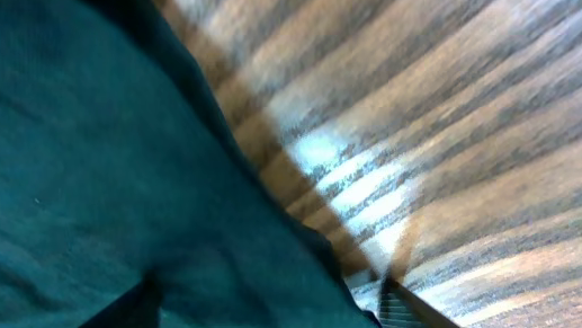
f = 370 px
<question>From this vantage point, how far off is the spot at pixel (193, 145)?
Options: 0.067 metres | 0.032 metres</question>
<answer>0.067 metres</answer>
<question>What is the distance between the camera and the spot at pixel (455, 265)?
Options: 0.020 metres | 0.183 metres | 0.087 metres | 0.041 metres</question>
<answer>0.087 metres</answer>
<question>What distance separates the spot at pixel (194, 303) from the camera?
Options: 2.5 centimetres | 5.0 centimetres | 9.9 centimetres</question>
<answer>9.9 centimetres</answer>
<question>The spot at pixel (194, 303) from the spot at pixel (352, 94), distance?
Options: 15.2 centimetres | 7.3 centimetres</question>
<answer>7.3 centimetres</answer>
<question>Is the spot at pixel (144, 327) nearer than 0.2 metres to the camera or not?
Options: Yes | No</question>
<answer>Yes</answer>
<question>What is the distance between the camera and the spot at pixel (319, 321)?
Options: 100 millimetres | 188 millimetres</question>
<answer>100 millimetres</answer>
